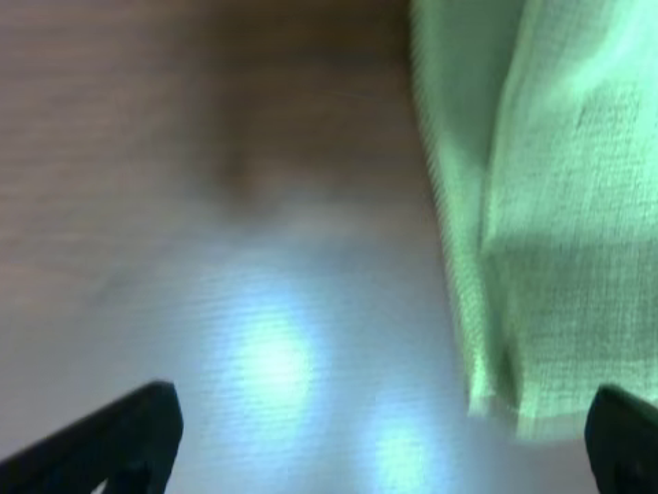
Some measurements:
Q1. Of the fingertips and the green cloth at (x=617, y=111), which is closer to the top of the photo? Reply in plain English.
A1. The green cloth at (x=617, y=111) is nearer the top of the photo than the fingertips.

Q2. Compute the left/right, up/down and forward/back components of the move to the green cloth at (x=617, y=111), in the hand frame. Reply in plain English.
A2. Relative to the jaws and in their own frame, the green cloth at (x=617, y=111) is 83 millimetres to the right, 47 millimetres up and 88 millimetres forward.

